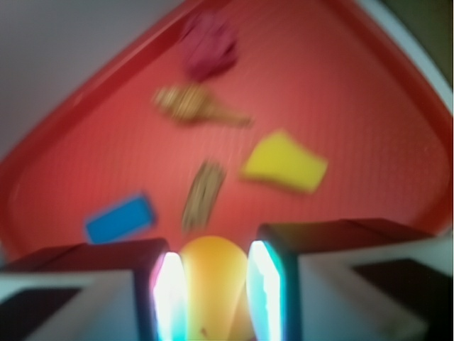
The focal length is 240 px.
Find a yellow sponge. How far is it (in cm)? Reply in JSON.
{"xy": [279, 161], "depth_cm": 17.3}
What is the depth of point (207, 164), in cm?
19.8
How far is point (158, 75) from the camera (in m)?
0.214
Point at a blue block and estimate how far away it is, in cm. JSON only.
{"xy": [133, 216], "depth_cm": 19.9}
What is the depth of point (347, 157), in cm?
20.0
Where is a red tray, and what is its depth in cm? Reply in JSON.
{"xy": [319, 74], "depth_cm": 20.4}
